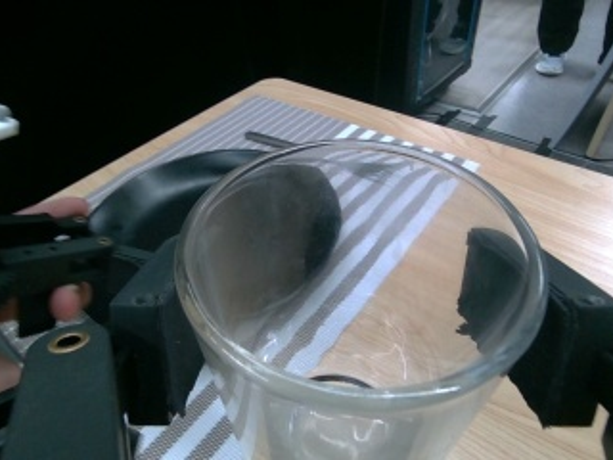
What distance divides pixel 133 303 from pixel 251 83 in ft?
4.88

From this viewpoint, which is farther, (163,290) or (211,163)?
(211,163)

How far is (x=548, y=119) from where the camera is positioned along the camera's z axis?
5.393ft

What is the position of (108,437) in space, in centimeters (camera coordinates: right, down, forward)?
(-2.3, 2.5, 4.9)

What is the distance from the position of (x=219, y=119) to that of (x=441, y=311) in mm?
454

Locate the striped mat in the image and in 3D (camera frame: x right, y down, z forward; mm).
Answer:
(384, 230), at (22, 0, 117)

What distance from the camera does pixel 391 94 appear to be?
57.21 inches

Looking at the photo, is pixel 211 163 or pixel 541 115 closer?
pixel 211 163

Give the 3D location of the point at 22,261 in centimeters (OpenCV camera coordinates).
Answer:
(-11.6, 1.3, 17.0)

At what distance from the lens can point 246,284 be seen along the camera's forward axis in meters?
0.12

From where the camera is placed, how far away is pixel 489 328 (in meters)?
0.08

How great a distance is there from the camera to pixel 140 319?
69 mm

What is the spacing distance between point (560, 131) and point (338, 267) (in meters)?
1.67

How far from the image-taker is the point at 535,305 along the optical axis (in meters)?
0.07

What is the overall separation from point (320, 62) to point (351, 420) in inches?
60.61

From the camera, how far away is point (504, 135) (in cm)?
159.7

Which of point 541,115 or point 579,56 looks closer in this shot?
point 541,115

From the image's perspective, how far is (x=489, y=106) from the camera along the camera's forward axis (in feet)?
5.79
